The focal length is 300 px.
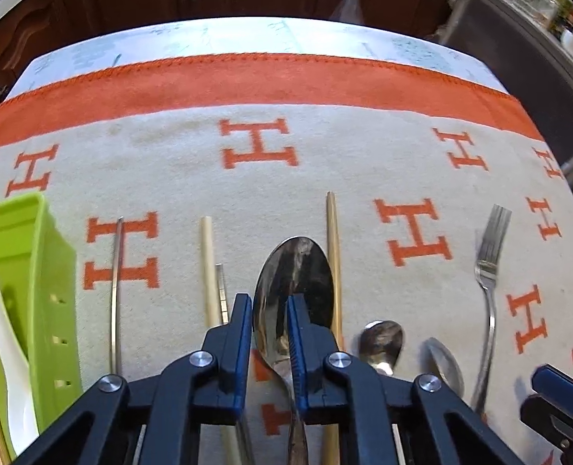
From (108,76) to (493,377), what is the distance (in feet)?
1.256

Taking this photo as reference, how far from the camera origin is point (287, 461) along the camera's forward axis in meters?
0.109

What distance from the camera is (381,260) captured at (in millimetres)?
161

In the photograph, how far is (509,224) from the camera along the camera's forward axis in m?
0.190

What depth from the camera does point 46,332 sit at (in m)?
0.088

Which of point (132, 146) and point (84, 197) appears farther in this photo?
point (132, 146)

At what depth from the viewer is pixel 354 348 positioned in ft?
0.453

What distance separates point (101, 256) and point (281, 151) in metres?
0.127

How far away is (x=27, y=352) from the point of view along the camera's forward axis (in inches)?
4.16

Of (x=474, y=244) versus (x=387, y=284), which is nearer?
(x=387, y=284)

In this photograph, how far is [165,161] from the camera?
0.560 feet

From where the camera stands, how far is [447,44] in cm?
67.7

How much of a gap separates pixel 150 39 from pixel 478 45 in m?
0.824

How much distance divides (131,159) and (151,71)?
0.342 ft

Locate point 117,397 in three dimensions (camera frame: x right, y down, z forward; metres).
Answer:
(-0.043, 0.043, 0.058)

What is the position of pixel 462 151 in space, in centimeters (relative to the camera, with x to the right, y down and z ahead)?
(15.3, -6.9, 21.4)

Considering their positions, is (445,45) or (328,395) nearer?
(328,395)

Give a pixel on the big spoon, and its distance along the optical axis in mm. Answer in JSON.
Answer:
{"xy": [294, 282], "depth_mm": 127}
